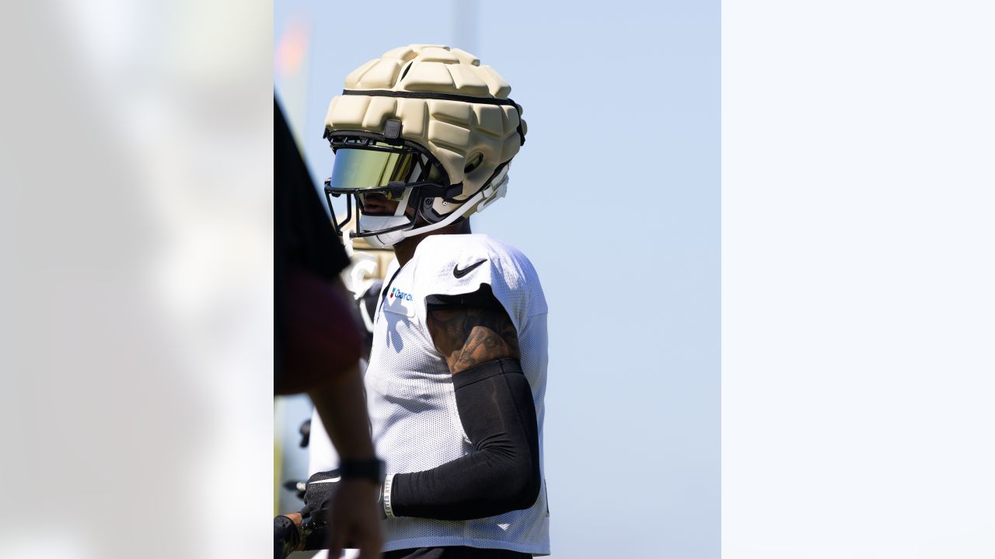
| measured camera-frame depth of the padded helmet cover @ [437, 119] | 10 ft |
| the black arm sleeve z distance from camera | 8 ft |
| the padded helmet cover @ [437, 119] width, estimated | 1 ft |
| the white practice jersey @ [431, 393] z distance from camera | 9 ft |
